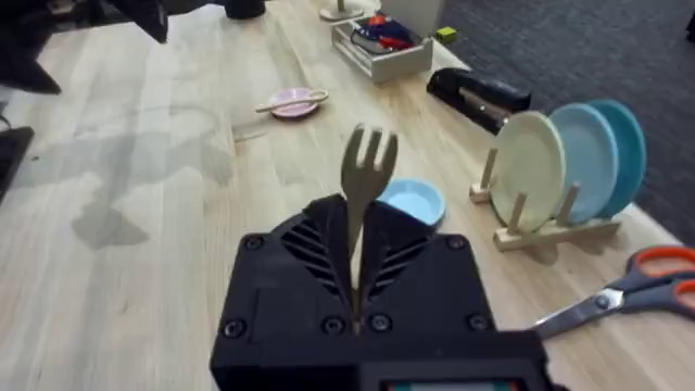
How far do you reckon the point at <333, 158> is from the wooden fork near <362, 190>?
[1] 32.1cm
[2] 17.8cm
[3] 9.8cm
[4] 58.1cm
1
Compared with the wooden fork near <362, 190>, is the point at <272, 72> farther from the camera?
[1] Yes
[2] No
1
Check whether the distance from the camera to the point at <590, 43> is below 600cm.
[1] No
[2] Yes
2
Distance, the point at <590, 43> to the point at <339, 147>?
[1] 287.7cm
[2] 189.0cm
1
How far is the point at <160, 58> from where the picture was taken?
[1] 78.3cm
[2] 166.5cm
1
